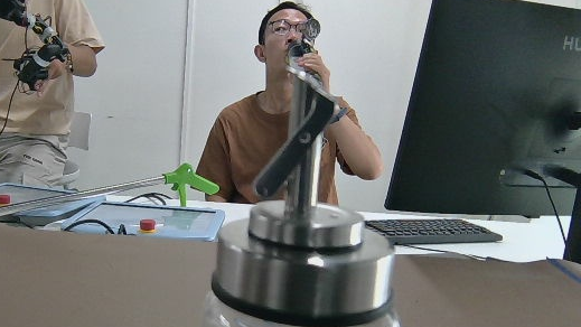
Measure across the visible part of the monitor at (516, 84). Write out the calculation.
True size ~ 31.4 cm
Edges: (486, 214), (535, 4)
Size in pixels = sqrt((535 - 486)**2 + (214 - 4)**2) = 216 px
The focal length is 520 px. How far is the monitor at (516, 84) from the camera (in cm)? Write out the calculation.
Distance = focal length * true size / size in pixels = 520 * 31.4 / 216 = 75.6 cm
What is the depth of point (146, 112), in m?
2.535
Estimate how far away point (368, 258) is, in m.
0.134
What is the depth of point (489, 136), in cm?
77.7
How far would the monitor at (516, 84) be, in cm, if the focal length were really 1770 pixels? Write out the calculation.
Distance = focal length * true size / size in pixels = 1770 * 31.4 / 216 = 257.3 cm
